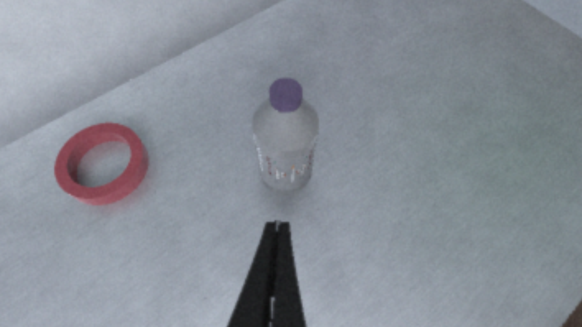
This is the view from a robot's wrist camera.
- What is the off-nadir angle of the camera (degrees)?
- ~25 deg
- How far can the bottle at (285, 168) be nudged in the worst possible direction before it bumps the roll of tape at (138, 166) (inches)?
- ~5.7 in
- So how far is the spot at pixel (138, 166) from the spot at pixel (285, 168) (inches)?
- ~7.5 in
